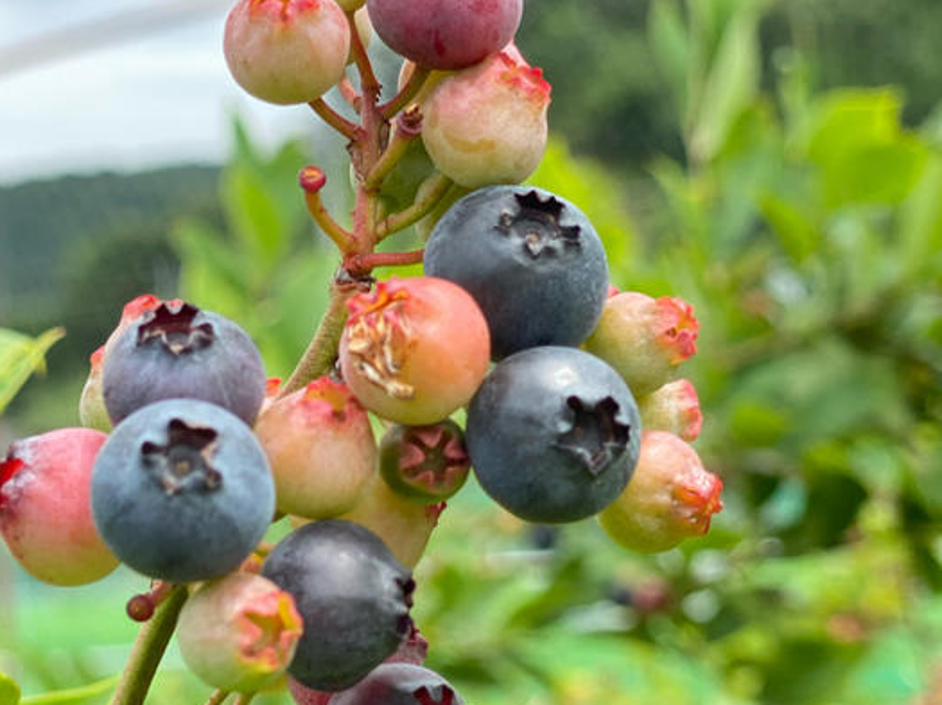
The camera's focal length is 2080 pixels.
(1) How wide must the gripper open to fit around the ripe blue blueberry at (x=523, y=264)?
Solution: 1.7 cm
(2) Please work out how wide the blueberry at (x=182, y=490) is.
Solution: 1.5 cm
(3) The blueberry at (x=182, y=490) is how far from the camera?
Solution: 16.9 cm
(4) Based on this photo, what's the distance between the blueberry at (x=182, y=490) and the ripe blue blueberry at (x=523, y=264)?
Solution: 3.7 cm
